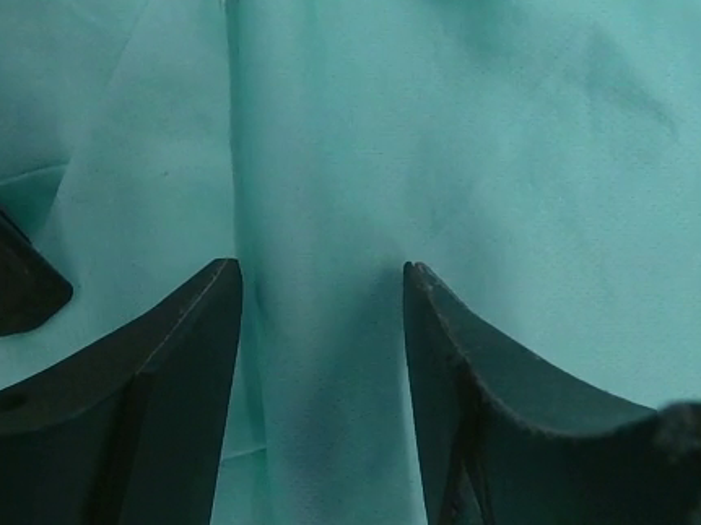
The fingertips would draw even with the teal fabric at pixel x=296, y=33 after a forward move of 0.045 m.
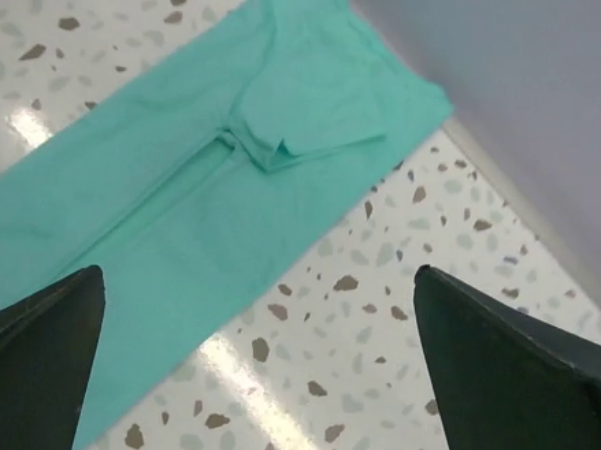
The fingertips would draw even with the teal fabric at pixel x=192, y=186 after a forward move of 0.259 m.
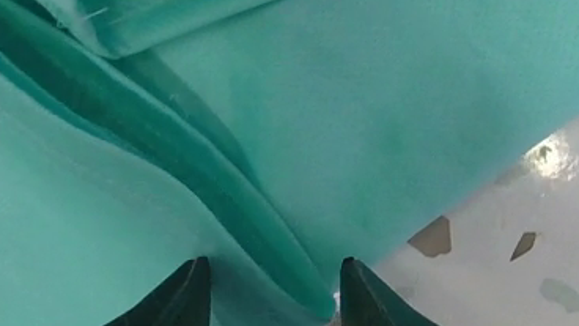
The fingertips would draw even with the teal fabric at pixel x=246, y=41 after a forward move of 0.039 m.
